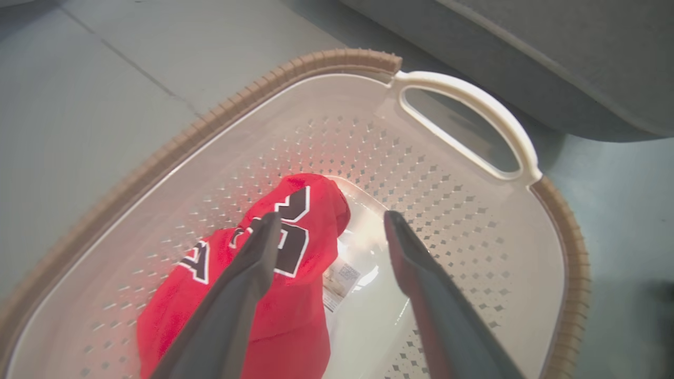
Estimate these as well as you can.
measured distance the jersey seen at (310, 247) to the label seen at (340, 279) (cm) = 9
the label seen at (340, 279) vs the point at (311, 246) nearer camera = point at (311, 246)
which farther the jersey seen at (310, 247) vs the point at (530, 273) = jersey seen at (310, 247)
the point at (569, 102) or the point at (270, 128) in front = point at (270, 128)
